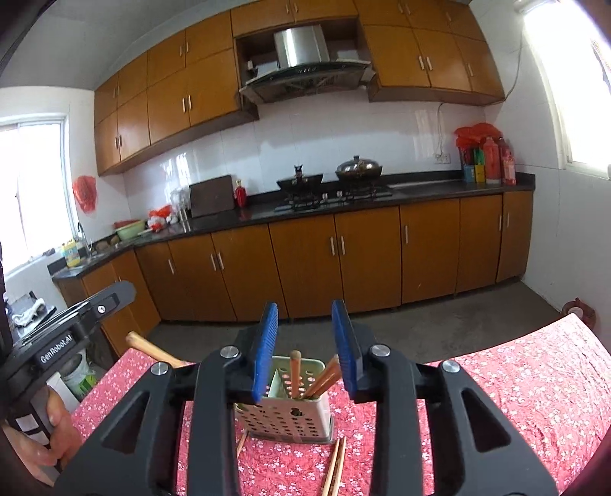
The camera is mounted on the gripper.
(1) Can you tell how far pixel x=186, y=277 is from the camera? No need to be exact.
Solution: Roughly 1.5 m.
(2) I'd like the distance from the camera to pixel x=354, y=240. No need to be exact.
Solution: Looks like 1.3 m.
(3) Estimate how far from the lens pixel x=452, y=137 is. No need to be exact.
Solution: Maybe 1.5 m.
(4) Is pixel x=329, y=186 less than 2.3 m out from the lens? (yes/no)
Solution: Yes
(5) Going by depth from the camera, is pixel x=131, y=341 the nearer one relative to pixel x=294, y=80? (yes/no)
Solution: Yes
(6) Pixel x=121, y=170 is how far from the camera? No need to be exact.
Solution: Its depth is about 1.7 m.
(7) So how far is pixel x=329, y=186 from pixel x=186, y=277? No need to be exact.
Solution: 1.2 m
